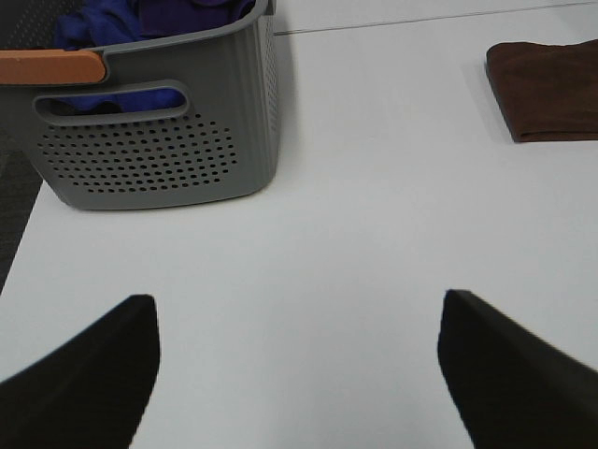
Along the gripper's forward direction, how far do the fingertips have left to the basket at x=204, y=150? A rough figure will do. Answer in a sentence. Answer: The basket at x=204, y=150 lies ahead of the gripper tips, along the gripper axis, by 0.31 metres.
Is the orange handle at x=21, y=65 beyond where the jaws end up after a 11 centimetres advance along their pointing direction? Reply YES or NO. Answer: YES
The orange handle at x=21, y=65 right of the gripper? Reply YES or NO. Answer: NO
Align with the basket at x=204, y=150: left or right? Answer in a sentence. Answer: Compared with the jaws, the basket at x=204, y=150 is off to the left.
